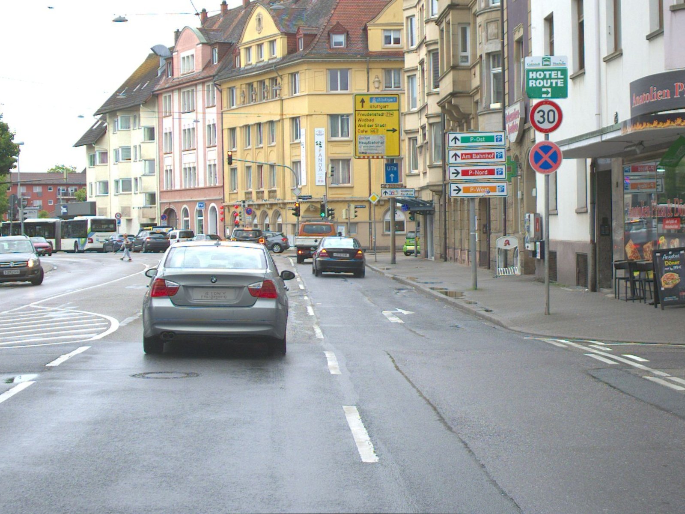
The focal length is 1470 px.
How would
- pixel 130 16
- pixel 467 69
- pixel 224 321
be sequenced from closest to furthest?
pixel 224 321, pixel 130 16, pixel 467 69

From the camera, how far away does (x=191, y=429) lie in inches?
434

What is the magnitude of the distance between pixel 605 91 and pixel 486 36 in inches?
858

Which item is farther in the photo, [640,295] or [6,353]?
[640,295]

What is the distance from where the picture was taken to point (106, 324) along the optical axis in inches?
923

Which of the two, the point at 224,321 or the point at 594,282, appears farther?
the point at 594,282

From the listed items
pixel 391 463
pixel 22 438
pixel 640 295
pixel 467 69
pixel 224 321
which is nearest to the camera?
pixel 391 463

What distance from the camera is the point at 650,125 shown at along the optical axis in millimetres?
26125

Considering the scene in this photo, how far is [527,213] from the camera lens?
151ft

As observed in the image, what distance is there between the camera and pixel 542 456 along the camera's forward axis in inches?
395

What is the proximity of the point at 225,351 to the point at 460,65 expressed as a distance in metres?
41.8

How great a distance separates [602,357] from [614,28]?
16117mm

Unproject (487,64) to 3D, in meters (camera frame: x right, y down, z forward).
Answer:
(5.37, -7.07, 54.25)

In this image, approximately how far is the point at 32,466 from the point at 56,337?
11124 millimetres

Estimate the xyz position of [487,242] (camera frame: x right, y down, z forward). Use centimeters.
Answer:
(565, -57, 5721)

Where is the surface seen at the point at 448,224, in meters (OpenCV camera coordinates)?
(5.01, -1.54, 69.09)

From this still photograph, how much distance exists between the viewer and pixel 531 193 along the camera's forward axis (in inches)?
1804

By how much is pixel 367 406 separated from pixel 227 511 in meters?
4.72

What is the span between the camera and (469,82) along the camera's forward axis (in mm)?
55339

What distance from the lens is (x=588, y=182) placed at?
35877 mm

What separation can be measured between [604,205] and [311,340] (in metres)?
14.9

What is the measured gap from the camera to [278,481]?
883cm
